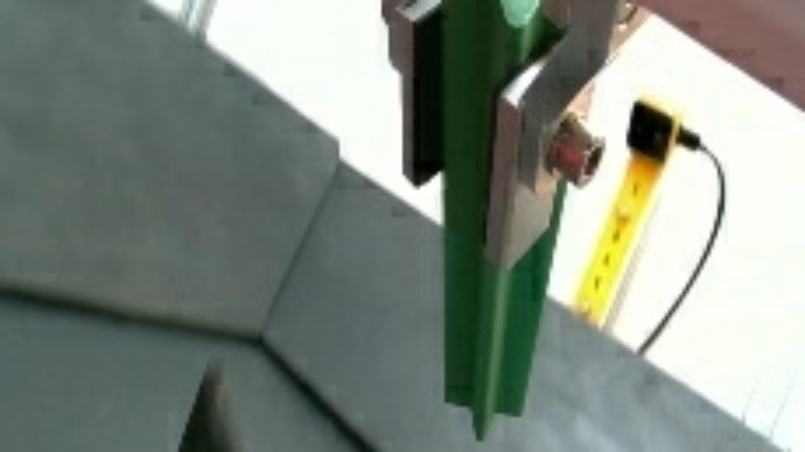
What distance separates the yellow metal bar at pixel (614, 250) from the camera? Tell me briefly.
Along the camera's viewing axis, the yellow metal bar at pixel (614, 250) is 21.5 inches out.
